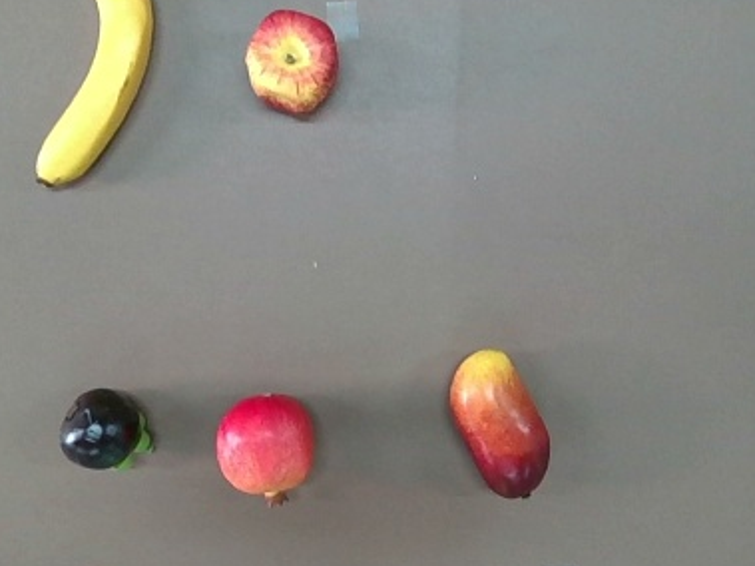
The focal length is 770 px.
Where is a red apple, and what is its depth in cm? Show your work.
Location: (291, 54)
Edge pixels: (276, 109), (308, 15)
Size in pixels = sqrt((308 - 276)^2 + (109 - 15)^2) = 99 px
Actual size: about 7.1 cm
Distance = focal length * actual size / size in pixels = 770 * 7.1 / 99 = 55.2 cm
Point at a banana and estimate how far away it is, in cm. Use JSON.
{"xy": [96, 110], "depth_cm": 58.1}
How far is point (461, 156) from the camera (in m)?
0.62
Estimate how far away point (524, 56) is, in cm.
60.6
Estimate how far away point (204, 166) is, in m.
0.62
